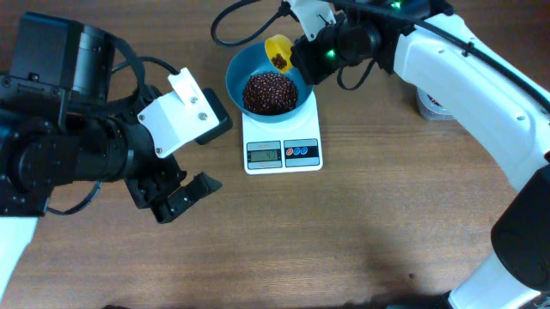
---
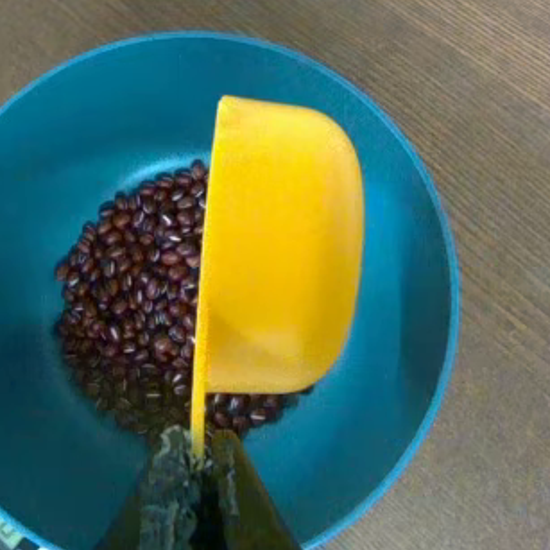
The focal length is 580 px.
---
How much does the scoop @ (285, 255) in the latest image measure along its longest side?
5.5 centimetres

